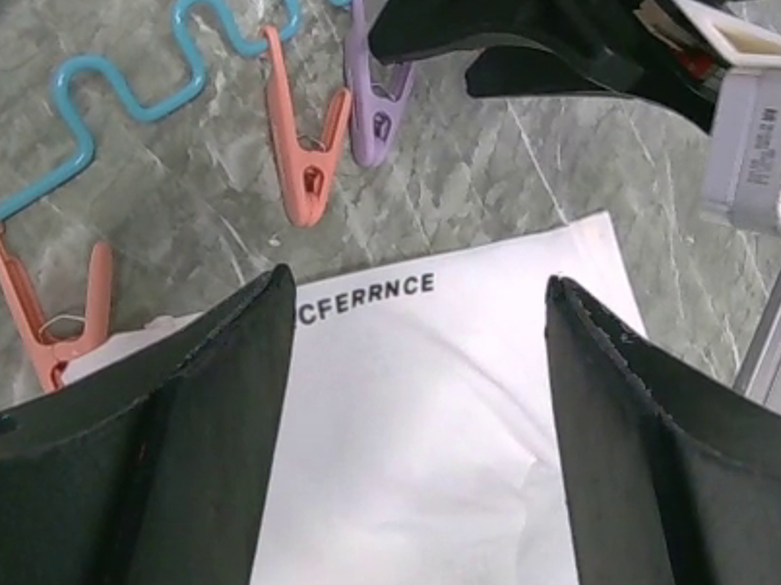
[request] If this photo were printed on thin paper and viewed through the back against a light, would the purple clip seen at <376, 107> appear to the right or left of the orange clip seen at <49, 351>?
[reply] Left.
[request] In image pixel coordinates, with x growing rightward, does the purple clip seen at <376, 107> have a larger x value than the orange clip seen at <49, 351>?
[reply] Yes.
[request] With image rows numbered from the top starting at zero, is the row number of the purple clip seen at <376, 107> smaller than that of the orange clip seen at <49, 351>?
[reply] Yes.
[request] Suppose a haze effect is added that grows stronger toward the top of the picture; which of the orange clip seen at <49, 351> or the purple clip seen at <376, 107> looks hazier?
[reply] The purple clip.
